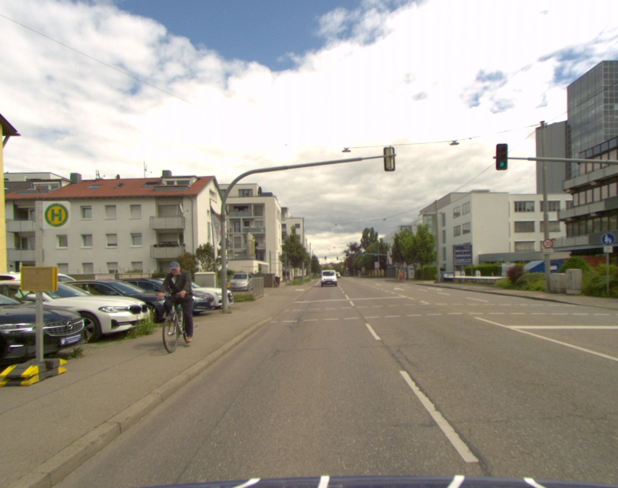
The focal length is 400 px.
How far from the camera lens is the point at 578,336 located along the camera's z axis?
30.2ft

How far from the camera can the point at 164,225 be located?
123 ft

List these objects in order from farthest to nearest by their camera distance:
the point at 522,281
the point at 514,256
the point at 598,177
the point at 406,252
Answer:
the point at 406,252 → the point at 514,256 → the point at 598,177 → the point at 522,281

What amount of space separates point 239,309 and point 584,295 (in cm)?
1786

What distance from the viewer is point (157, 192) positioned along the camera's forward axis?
38720mm

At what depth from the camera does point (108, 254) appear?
38439mm

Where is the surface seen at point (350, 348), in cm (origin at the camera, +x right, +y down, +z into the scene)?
(98, 243, 894)

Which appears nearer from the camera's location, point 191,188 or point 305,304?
point 305,304

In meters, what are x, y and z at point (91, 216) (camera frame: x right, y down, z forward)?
(-21.21, -2.48, 40.29)

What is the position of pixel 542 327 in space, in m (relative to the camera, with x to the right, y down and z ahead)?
(6.72, 2.40, 10.92)

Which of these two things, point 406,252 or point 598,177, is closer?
point 598,177

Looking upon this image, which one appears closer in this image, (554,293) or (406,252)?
(554,293)

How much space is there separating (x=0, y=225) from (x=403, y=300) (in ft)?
61.6

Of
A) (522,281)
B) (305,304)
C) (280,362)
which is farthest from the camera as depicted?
(522,281)

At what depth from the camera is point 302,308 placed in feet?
62.5

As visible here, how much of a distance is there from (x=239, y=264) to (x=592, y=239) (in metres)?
43.6

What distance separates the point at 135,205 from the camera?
38919 millimetres

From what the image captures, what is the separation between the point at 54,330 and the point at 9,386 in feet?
4.73

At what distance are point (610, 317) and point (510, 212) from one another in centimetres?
6209

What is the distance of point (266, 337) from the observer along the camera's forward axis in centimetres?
1095

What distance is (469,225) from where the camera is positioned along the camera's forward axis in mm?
74539

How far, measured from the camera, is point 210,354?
26.6 ft

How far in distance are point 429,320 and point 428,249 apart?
50248 millimetres
